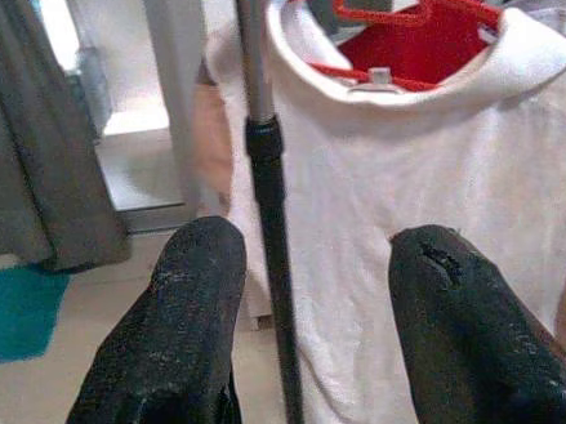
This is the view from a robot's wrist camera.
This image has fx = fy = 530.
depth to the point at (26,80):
104.0 cm
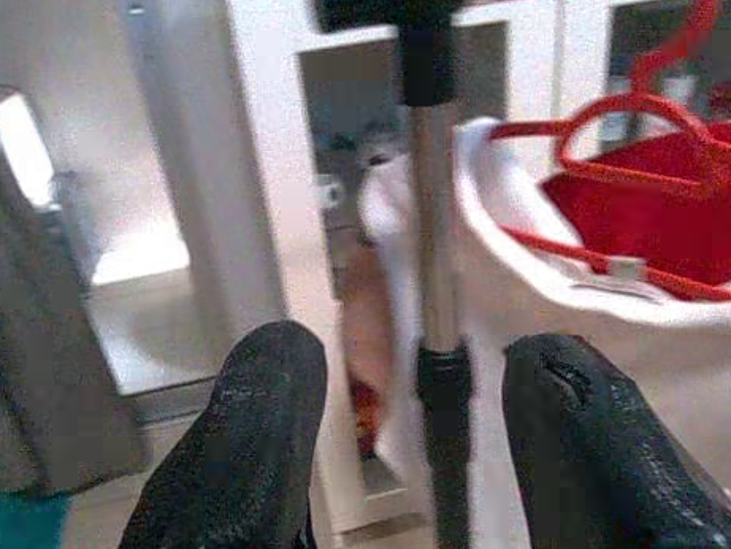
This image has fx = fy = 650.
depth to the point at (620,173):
30.1 cm
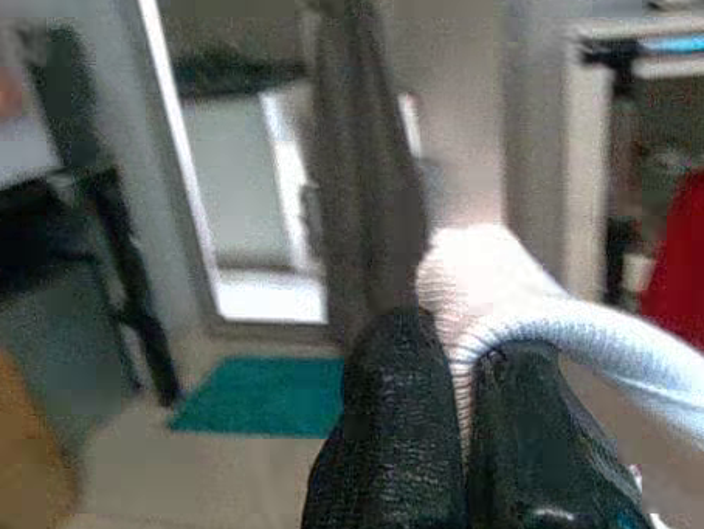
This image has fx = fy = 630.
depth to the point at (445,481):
5.9 cm
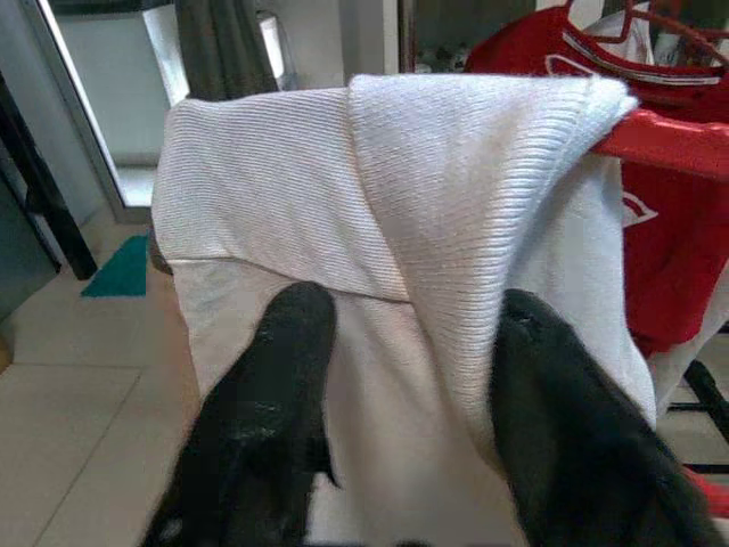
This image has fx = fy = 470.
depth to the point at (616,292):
11.1 cm
